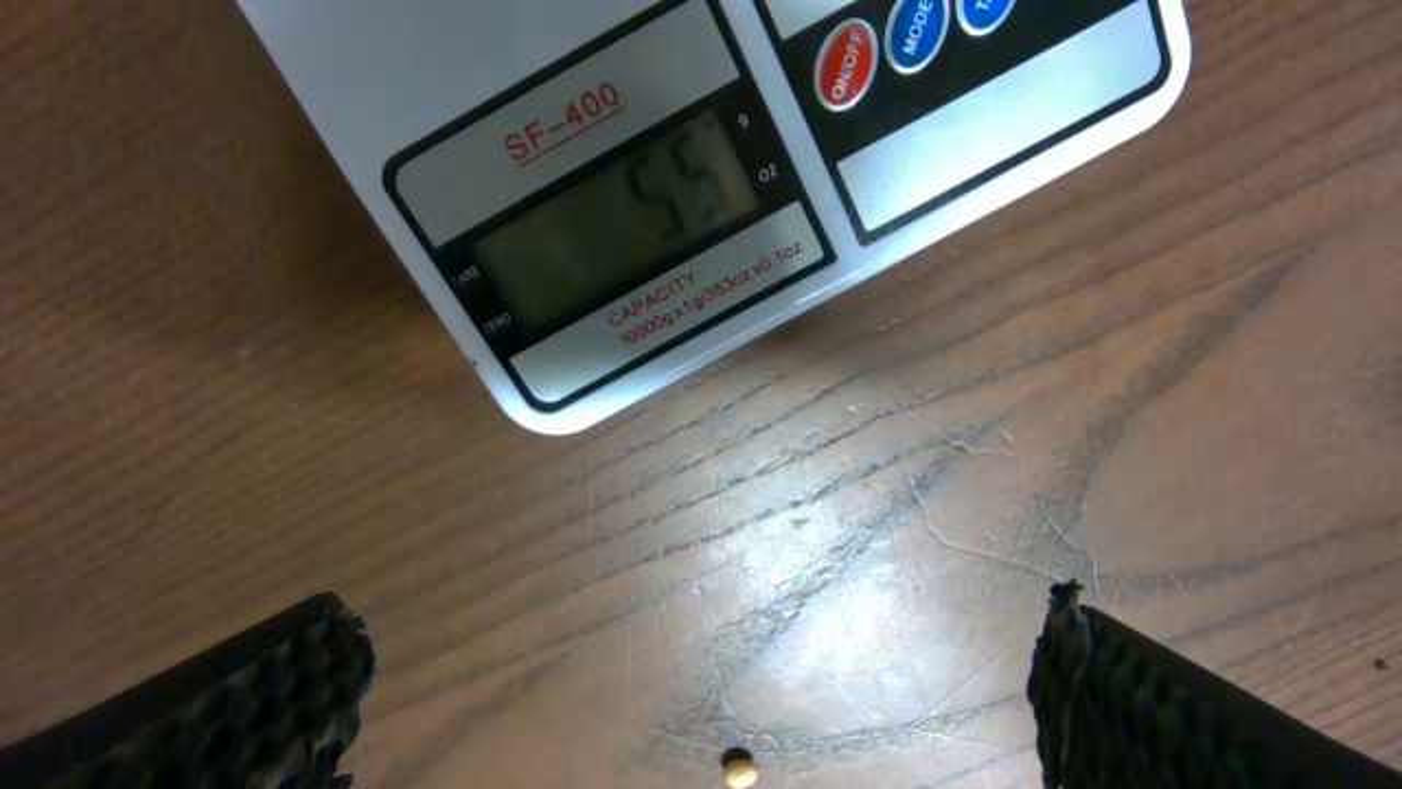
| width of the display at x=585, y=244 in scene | 2.1 cm |
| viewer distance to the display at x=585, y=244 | 13.6 cm |
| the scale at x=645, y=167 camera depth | 13.2 cm |
